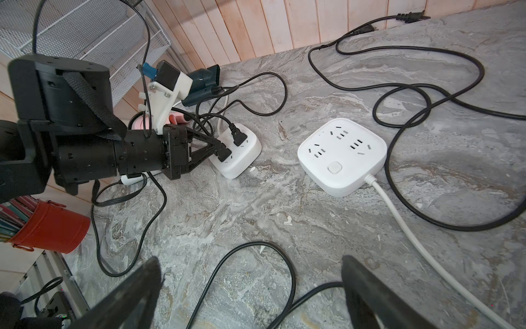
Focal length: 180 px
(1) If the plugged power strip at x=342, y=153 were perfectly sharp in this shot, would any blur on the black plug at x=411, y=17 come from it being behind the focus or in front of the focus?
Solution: behind the focus
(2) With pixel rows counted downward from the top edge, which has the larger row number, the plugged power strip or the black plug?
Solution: the plugged power strip
